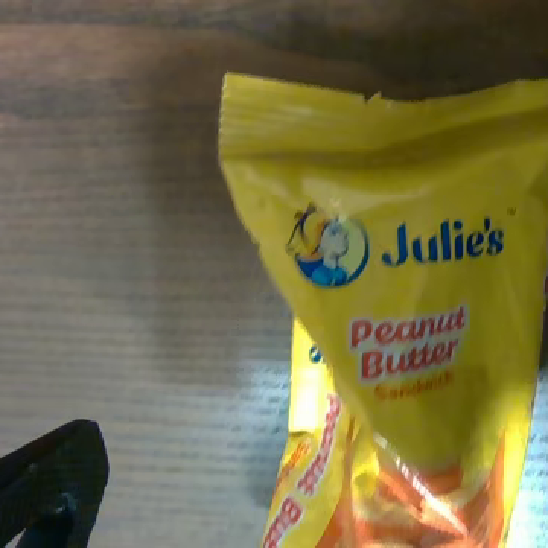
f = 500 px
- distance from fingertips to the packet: 5.0 cm
